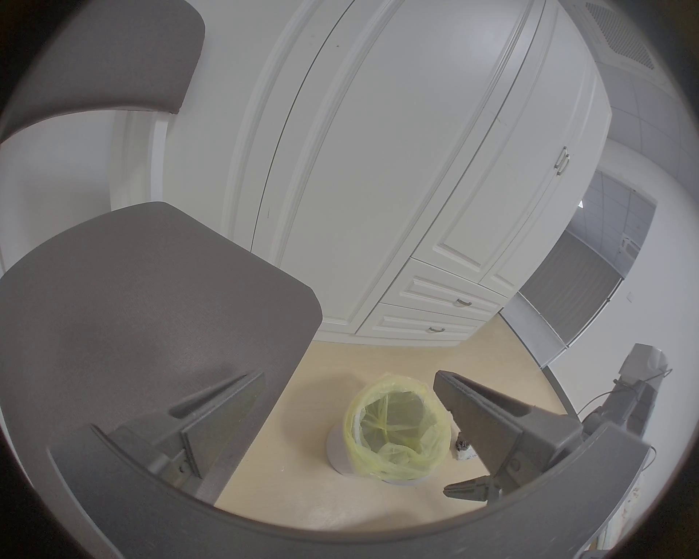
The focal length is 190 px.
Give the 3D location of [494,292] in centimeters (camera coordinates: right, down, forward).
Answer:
(68.6, 5.5, 75.2)

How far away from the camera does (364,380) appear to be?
657mm

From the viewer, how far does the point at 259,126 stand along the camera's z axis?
10.02 inches

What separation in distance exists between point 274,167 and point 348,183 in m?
0.149

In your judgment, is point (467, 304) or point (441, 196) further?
point (467, 304)

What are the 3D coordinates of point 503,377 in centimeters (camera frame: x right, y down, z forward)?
(111.6, 70.6, 102.5)

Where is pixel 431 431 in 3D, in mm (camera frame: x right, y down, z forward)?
(185, 338, 331)

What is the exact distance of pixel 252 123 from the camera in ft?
0.814

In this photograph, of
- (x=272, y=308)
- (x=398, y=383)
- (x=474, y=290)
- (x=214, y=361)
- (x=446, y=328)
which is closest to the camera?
(x=214, y=361)

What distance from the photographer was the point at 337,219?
408mm

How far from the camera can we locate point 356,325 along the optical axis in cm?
67.4

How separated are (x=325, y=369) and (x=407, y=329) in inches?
14.57

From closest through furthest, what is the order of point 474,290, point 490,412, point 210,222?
point 490,412, point 210,222, point 474,290

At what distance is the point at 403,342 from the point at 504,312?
237.5 centimetres

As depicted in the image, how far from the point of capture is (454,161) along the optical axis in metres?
0.359

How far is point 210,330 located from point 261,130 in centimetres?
33.5

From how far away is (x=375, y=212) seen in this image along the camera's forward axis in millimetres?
413

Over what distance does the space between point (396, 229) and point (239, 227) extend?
1.204 ft

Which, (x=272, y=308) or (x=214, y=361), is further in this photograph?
(x=272, y=308)

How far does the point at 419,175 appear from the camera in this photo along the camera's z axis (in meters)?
0.372

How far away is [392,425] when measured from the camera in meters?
0.386

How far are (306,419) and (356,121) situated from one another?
2.398 feet

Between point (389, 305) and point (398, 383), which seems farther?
point (389, 305)
